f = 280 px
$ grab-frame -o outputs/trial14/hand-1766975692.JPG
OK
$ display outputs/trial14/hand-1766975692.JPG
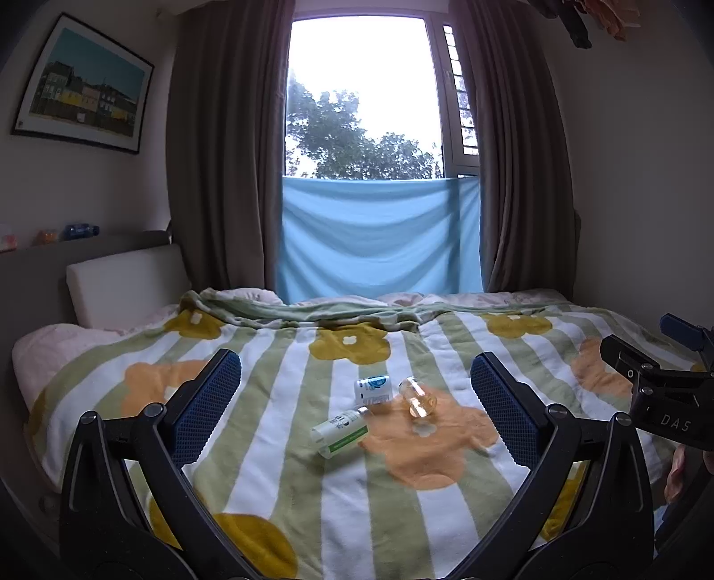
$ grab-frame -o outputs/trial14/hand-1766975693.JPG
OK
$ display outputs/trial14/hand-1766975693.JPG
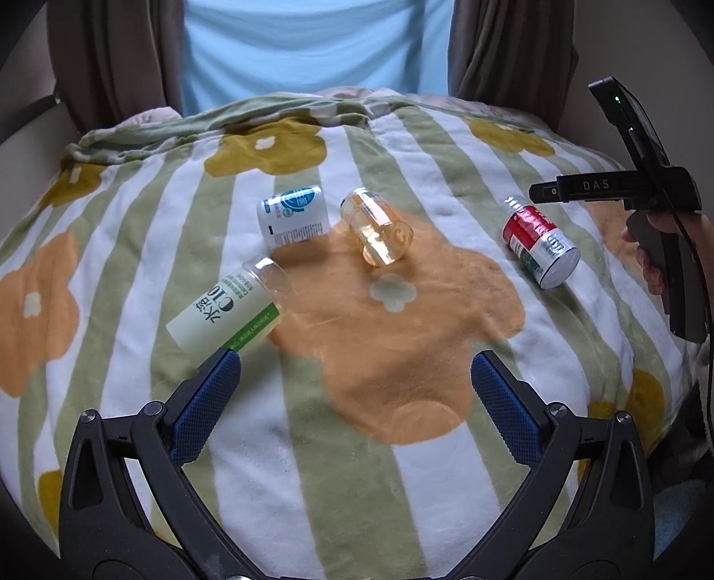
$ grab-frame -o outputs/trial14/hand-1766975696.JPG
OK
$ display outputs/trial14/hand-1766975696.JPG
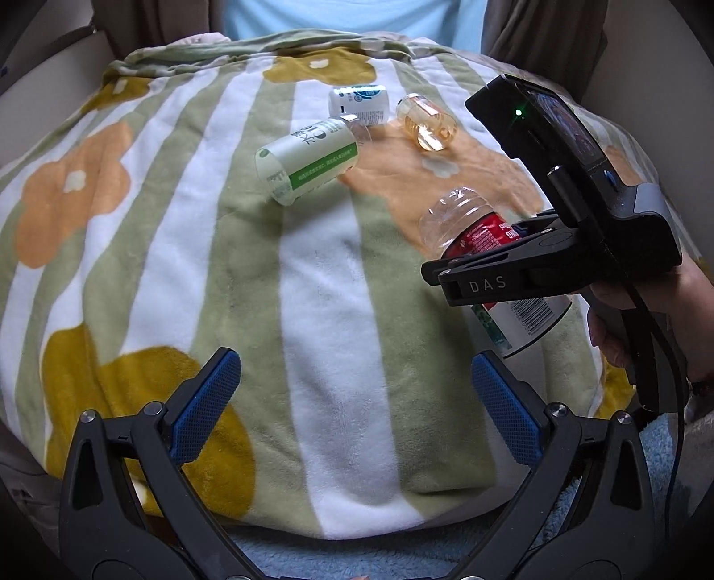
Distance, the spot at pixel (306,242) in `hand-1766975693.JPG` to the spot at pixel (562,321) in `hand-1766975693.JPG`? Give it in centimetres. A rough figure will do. about 32cm
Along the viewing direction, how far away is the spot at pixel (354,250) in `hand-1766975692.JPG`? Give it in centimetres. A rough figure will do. about 139cm
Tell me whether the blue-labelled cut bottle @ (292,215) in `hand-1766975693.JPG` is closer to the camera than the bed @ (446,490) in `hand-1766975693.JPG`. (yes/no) no
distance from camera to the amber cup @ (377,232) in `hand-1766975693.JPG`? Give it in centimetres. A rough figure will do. about 30cm
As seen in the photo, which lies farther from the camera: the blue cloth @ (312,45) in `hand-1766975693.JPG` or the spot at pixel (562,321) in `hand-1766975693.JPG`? the blue cloth @ (312,45) in `hand-1766975693.JPG`
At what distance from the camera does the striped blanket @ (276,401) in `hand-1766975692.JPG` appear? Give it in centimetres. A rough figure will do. about 55cm
